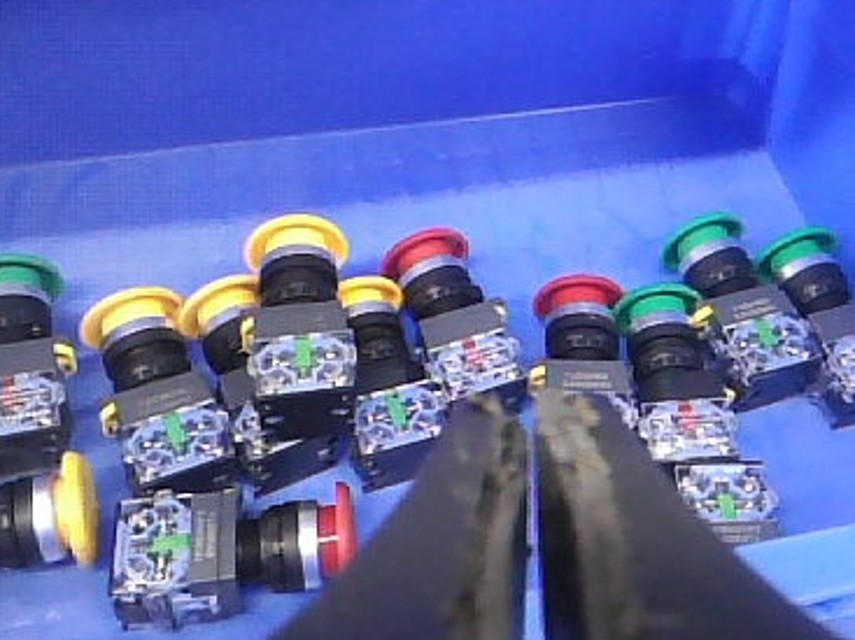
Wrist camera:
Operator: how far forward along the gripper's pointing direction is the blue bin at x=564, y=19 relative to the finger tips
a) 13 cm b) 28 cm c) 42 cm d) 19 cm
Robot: c
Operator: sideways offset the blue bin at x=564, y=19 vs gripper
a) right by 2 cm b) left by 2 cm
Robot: a
